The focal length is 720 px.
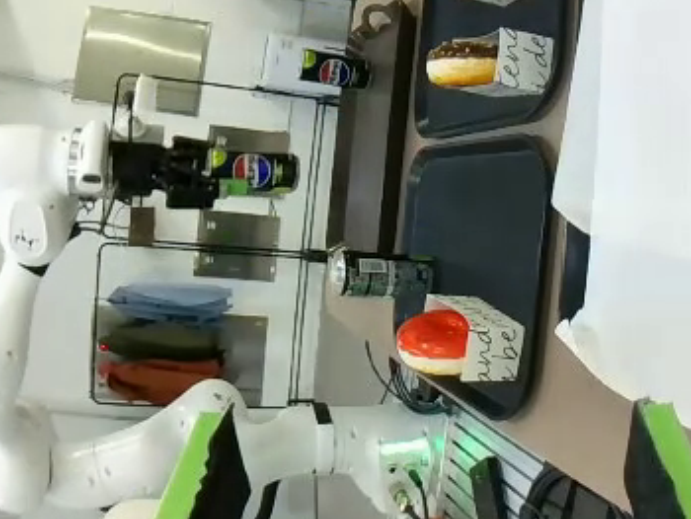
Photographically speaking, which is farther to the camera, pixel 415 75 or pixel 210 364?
pixel 210 364

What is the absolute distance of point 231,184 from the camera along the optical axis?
847 mm

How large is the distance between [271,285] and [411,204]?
96.18 inches

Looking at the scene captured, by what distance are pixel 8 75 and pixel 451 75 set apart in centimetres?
290.6

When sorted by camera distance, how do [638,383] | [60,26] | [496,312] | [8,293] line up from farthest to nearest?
[60,26], [8,293], [496,312], [638,383]

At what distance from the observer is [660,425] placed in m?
0.12

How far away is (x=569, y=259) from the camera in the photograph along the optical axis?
54.5cm

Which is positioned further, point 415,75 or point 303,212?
point 303,212

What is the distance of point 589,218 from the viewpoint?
1.641 ft

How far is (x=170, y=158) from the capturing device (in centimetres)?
84.3

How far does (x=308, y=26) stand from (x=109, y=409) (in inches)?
79.00

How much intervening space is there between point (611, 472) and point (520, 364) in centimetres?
13.2

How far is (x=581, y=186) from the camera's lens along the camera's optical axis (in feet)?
1.65

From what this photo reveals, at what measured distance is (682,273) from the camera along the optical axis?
41.3cm

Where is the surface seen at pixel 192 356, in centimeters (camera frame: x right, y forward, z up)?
(-70.8, 325.8, -44.8)

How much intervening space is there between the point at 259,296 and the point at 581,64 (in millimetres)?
2849

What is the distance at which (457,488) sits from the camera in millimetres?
1020

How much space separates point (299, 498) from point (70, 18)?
2.42 meters

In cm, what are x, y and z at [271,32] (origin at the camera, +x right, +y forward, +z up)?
(-35.0, 318.2, 103.5)

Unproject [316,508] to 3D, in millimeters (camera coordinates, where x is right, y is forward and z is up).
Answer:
(-145, 3217, -1155)

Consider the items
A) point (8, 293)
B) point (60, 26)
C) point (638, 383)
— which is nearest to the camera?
point (638, 383)

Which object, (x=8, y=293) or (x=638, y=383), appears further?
(x=8, y=293)

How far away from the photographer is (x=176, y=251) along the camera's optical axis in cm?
318.9
